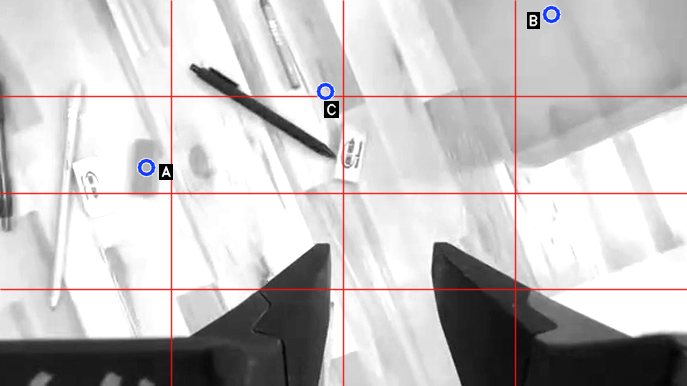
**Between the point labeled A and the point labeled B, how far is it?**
about 36.9 cm

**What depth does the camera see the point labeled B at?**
about 31.4 cm

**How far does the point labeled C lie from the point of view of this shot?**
about 32.4 cm

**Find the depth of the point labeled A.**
about 33.0 cm

